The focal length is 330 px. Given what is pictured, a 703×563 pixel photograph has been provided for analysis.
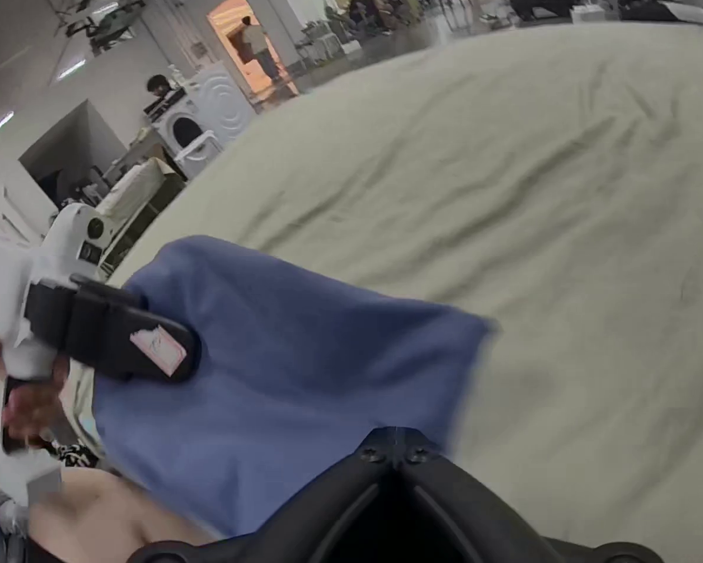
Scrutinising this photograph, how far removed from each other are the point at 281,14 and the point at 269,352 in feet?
25.522

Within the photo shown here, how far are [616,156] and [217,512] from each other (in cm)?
39.2

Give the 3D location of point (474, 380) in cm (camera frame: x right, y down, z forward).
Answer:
(6.7, 5.5, 17.1)

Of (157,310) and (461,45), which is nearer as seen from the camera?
(157,310)

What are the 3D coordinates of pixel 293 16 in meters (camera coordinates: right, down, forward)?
(-1.368, -5.357, 5.436)

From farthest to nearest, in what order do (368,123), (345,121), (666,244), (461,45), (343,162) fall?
(461,45) > (345,121) > (368,123) > (343,162) > (666,244)

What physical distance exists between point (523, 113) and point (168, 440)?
0.461 m

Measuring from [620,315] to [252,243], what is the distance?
0.387 m

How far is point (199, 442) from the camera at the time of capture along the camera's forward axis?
15.6 centimetres

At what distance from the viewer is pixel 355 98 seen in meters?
0.695

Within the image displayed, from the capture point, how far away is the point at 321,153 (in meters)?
0.518

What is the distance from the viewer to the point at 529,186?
24.9cm

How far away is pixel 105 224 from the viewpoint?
4.306 ft

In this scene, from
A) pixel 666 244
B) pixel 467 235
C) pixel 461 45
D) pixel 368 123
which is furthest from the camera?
pixel 461 45

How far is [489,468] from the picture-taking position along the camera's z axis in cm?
13.8

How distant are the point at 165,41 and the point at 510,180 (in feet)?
28.108

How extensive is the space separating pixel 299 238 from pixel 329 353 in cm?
21.9

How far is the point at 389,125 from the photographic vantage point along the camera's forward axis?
479 mm

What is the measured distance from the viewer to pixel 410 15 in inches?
196.89

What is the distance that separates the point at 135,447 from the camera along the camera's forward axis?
0.516ft

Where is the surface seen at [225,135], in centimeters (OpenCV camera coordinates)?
(-105.6, -118.0, 248.1)

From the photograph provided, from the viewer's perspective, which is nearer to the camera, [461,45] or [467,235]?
[467,235]
